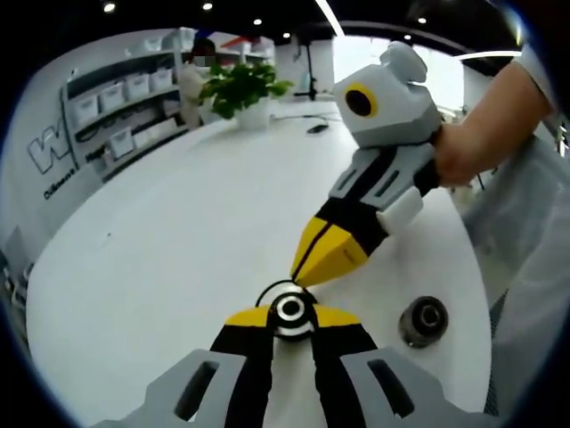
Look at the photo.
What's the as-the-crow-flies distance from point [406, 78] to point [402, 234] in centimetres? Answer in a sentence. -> Between point [406, 78] and point [402, 234], the distance is 16.6 cm.
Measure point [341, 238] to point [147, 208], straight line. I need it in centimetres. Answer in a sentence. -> The distance from point [341, 238] to point [147, 208] is 37.0 cm.
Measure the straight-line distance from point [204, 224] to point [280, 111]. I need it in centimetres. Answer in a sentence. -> The Euclidean distance from point [204, 224] to point [280, 111] measures 103.9 cm.
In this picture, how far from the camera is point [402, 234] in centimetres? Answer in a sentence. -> The estimated depth of point [402, 234] from the camera is 19.3 cm.
